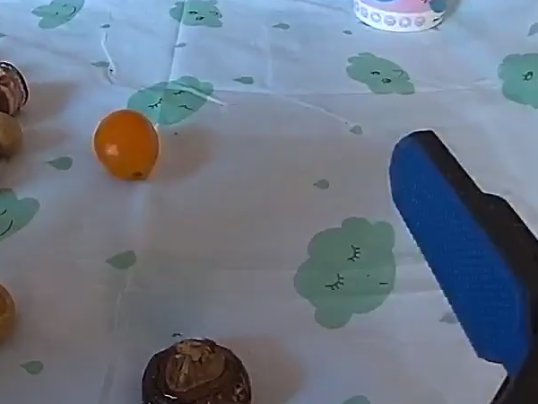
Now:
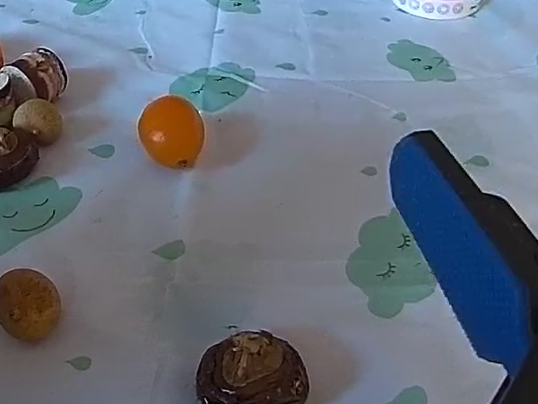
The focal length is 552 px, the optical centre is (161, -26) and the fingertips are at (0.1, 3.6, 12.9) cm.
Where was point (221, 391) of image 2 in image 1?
[163, 396]
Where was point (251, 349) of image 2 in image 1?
[193, 356]
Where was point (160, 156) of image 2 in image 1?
[115, 169]
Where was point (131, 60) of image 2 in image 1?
[93, 74]
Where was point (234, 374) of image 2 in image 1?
[176, 380]
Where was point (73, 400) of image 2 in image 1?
[27, 402]
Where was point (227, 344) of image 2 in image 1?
[171, 351]
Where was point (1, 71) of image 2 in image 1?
out of view
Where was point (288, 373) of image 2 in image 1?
[229, 381]
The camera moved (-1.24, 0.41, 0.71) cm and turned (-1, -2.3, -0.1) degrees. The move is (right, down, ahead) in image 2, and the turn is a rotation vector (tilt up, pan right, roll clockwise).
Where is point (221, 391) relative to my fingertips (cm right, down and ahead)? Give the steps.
Same point in image 1: (163, 396)
Lens distortion: too large to triangulate
Depth ≈ 13.8 cm
Right of the camera ≈ 1.9 cm
Down from the camera ≈ 13.2 cm
From the fingertips = (right, down, depth) - fingertips = (1.9, 13.2, 13.8) - (0.1, 3.6, 12.9) = (1.8, 9.6, 0.9) cm
Would the fingertips close on that exact spot? no
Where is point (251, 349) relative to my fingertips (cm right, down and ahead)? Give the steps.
Same point in image 1: (193, 356)
Lens distortion: too large to triangulate
Depth ≈ 14.9 cm
Right of the camera ≈ 2.9 cm
Down from the camera ≈ 12.3 cm
From the fingertips = (right, down, depth) - fingertips = (2.9, 12.3, 14.9) - (0.1, 3.6, 12.9) = (2.8, 8.7, 2.0) cm
Would the fingertips close on that exact spot? no
